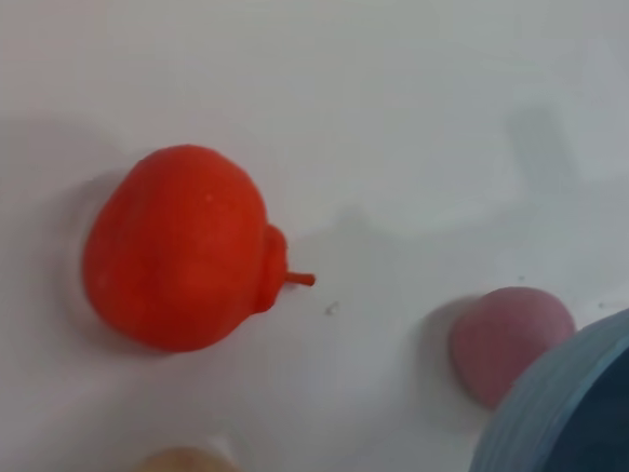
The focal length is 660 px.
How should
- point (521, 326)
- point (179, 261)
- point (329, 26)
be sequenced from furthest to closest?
point (329, 26)
point (521, 326)
point (179, 261)

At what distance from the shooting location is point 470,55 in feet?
1.330

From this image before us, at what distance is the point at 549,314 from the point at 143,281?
0.594 ft

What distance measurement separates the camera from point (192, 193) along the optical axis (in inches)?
9.66

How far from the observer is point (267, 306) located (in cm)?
29.2

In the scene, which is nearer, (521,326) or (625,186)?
(521,326)

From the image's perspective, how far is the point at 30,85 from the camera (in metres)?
0.298

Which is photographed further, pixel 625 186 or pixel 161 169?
pixel 625 186

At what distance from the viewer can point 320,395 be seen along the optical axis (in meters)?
0.305

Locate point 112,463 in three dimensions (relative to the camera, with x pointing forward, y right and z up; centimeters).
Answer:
(26.3, -8.0, -9.1)

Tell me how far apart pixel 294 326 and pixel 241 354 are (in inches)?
1.15

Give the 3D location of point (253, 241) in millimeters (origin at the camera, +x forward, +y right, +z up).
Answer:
(260, -24, -2)

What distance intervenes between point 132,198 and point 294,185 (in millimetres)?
99

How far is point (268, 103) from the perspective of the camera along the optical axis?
1.122ft

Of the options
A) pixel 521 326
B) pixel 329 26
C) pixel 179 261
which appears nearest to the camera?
pixel 179 261

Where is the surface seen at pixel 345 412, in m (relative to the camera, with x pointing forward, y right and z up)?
(0.307, 0.014, -0.082)

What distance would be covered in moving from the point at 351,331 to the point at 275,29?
16.8 centimetres

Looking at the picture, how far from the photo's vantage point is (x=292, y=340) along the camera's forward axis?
30.8cm

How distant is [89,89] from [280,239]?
0.115m

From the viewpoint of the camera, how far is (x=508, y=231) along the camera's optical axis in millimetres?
375

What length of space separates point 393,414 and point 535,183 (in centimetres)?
16.7

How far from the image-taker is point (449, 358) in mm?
336

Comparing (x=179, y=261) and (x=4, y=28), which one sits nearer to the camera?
(x=179, y=261)
